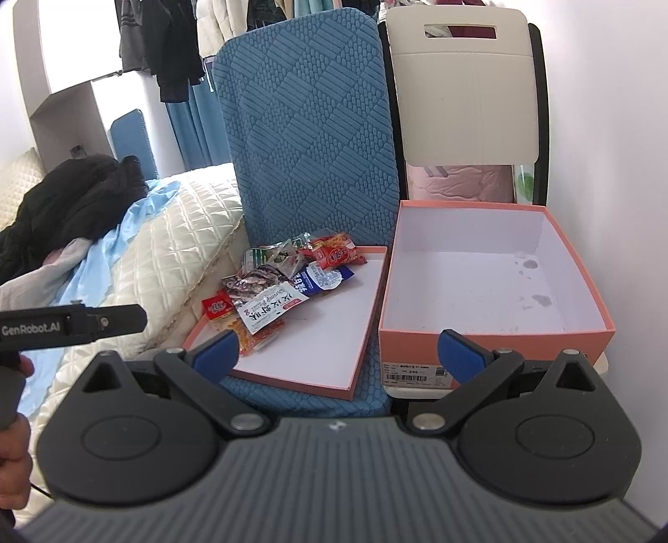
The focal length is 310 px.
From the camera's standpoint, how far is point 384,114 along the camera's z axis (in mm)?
497

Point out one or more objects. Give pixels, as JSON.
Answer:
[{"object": "white wall", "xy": [618, 167]}]

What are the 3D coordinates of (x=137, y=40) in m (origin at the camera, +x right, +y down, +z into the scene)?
(-1.095, -1.195, 1.053)

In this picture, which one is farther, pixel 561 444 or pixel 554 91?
pixel 554 91

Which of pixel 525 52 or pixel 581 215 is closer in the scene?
pixel 525 52

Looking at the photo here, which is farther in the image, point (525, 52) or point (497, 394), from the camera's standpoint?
point (525, 52)

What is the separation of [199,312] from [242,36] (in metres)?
0.539

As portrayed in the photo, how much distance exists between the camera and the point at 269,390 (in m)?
0.439

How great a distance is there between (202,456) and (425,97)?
59.3 centimetres

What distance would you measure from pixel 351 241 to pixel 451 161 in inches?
10.21

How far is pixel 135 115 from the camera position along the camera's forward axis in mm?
1469

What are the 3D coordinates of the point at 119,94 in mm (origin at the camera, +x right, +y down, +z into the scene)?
(-1553, -1178, 1498)

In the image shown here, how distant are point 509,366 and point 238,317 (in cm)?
52.4

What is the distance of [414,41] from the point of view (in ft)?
1.434

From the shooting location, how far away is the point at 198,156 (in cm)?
252.7

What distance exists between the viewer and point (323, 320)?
0.513 meters

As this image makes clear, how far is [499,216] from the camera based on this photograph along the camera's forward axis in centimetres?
53.2

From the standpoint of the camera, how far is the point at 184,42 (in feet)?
3.589
